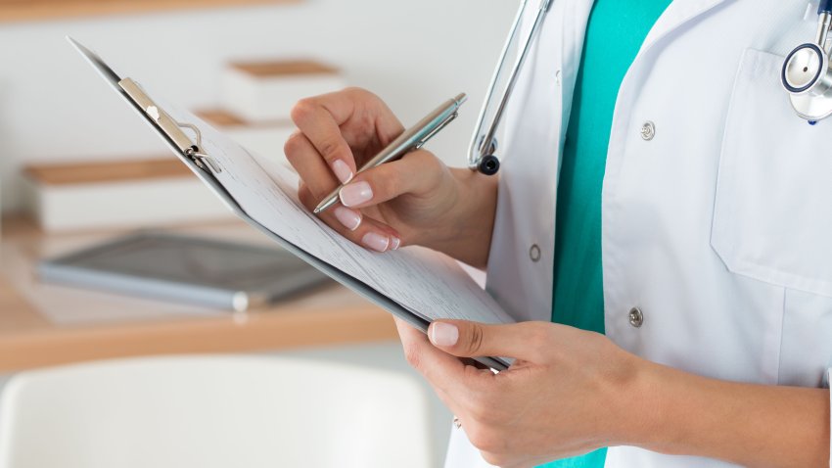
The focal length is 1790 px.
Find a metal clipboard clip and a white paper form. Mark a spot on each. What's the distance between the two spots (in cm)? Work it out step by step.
Metal clipboard clip: pixel (170, 126), depth ≈ 89.0 cm
White paper form: pixel (316, 238), depth ≈ 91.4 cm
Offset in the image plane ≈ 9.0 cm
Depth offset = 91.4 - 89.0 = 2.4 cm
Total distance = √(offset in the image plane² + depth offset²) = √(9.0² + 2.4²) = 9.3 cm
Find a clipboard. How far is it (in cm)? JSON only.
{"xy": [211, 169], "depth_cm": 86.5}
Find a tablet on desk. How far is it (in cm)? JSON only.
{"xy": [185, 271], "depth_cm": 177.2}
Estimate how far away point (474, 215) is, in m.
1.16
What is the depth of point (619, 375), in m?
0.94
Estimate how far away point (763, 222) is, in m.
0.95
